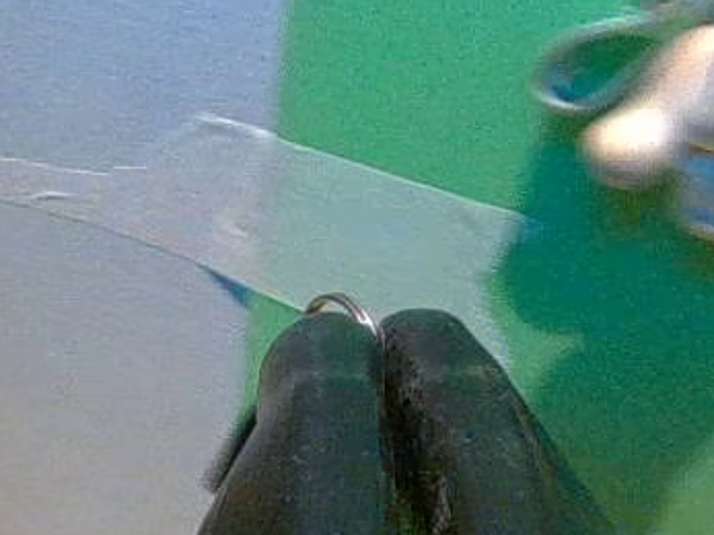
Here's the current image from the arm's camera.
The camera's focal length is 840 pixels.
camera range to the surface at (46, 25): 0.22 m
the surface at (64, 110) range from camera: 0.23 m
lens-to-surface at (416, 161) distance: 0.18 m
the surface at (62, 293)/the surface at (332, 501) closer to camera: the surface at (332, 501)
